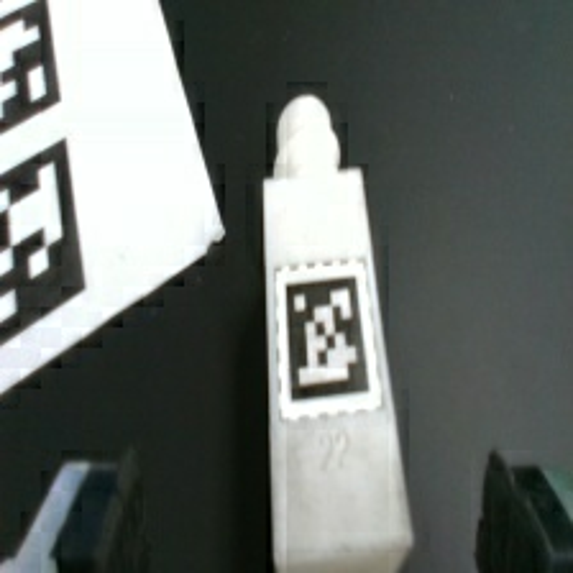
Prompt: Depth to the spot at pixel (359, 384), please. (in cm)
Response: Approximately 10.1cm.

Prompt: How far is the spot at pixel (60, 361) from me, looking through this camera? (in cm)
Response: Approximately 13.8cm.

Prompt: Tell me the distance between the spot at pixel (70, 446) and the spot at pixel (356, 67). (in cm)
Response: Approximately 14.2cm.

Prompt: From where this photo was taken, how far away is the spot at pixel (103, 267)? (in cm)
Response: Approximately 15.0cm.

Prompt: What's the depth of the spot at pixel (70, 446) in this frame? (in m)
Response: Approximately 0.128m.

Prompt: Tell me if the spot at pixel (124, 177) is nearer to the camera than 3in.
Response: No.

